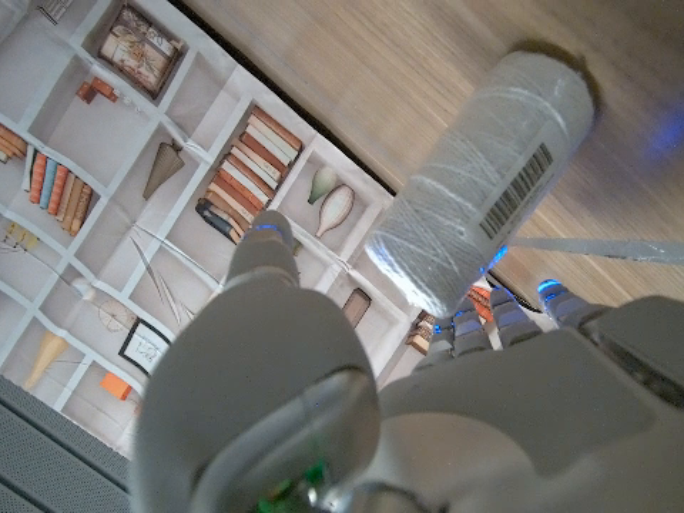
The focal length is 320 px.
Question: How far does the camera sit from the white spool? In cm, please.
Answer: 12.0 cm

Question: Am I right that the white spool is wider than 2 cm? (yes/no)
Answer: yes

